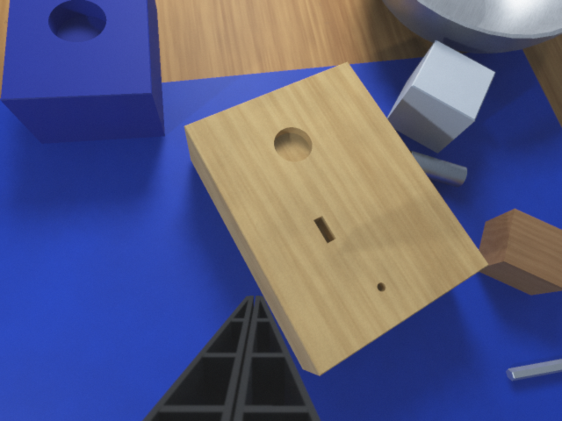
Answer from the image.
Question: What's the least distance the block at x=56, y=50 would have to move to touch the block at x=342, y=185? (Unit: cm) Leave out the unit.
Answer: 2

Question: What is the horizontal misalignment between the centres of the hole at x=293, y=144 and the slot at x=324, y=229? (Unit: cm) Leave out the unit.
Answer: 5

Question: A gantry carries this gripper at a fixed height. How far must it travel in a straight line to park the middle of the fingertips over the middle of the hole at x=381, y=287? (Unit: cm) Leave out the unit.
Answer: 7

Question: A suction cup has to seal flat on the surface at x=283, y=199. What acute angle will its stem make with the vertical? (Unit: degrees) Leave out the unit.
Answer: 0

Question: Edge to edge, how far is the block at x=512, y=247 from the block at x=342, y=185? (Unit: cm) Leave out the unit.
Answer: 2

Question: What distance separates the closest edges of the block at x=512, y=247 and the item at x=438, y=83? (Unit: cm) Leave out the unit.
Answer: 6

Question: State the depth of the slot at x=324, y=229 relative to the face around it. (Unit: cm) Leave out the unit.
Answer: 1

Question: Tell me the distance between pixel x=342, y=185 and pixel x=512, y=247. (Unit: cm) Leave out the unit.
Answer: 11

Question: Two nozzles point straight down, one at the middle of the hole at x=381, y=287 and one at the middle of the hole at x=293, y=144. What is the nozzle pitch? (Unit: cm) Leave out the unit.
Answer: 9

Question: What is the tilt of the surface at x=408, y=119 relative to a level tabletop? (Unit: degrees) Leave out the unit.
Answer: 90

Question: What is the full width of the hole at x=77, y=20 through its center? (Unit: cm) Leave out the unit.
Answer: 3

